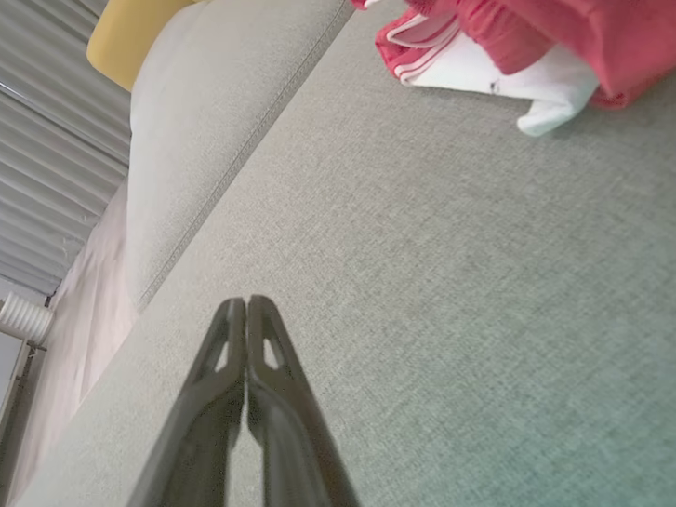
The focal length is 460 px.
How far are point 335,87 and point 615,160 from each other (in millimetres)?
204

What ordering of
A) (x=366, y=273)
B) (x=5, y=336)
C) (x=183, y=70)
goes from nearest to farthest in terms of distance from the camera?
(x=366, y=273) → (x=183, y=70) → (x=5, y=336)

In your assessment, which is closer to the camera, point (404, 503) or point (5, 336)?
point (404, 503)

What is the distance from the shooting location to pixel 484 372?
150 mm

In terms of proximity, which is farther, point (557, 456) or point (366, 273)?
point (366, 273)

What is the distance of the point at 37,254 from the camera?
135.17 inches

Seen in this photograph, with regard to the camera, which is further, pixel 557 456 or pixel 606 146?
pixel 606 146

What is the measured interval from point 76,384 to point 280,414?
2167mm

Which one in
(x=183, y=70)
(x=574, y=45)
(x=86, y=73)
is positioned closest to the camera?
(x=574, y=45)

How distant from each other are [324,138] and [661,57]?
0.200 metres

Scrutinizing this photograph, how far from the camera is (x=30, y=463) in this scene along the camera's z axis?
181.7 cm

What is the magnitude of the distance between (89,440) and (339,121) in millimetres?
318

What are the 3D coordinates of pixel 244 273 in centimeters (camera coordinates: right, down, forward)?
(-5.7, 1.2, 27.8)

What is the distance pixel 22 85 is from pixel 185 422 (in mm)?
3804

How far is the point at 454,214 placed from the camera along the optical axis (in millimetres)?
186

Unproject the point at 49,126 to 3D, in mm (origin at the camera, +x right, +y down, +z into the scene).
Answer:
(-2118, -963, 3091)

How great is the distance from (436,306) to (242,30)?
27.11 inches

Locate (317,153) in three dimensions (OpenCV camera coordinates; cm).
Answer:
(-1.3, -6.1, 28.8)

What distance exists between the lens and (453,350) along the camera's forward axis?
0.525 ft

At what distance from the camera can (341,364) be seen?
7.36 inches

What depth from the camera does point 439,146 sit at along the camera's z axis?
21.1cm

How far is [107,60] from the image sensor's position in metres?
2.390

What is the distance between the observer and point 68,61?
9.775 ft
